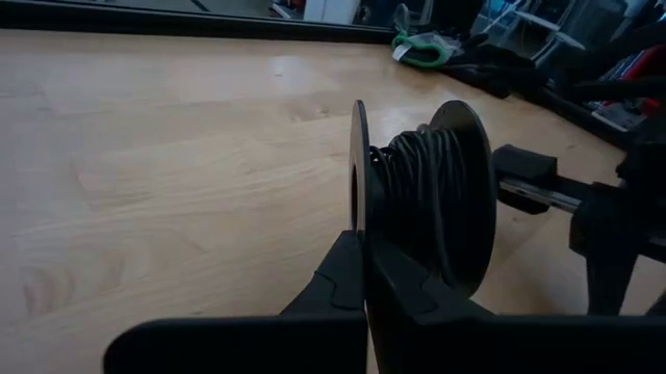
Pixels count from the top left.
pixel [514, 158] depth: 20cm.
range to pixel [21, 23]: 26cm.
measured distance pixel [21, 23] to pixel [119, 151]: 18cm.
straight-line distance pixel [94, 183] to pixel [527, 165]: 23cm.
